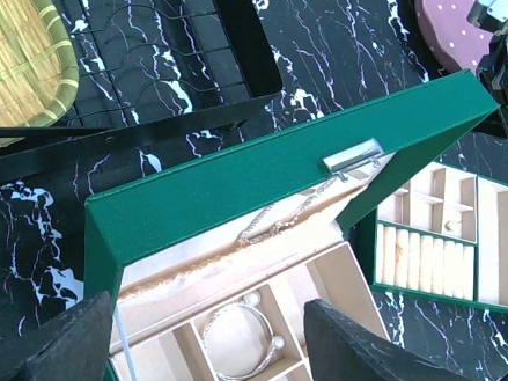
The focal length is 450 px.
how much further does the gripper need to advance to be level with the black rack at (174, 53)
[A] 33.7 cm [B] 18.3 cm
A
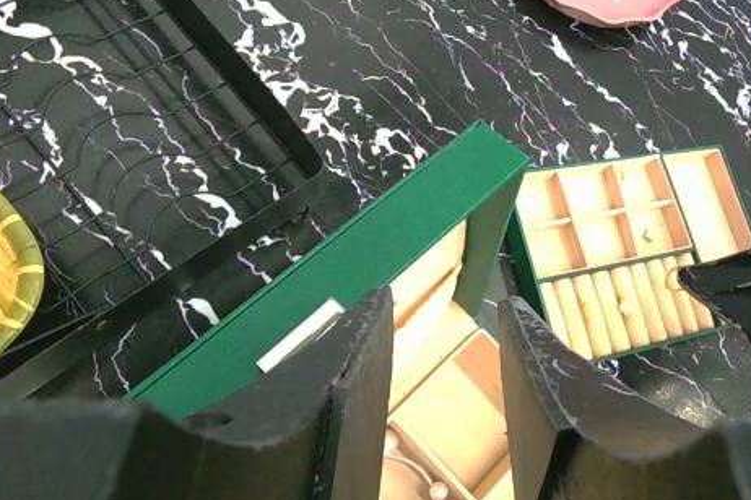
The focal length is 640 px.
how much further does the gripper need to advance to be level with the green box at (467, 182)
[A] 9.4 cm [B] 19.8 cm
A
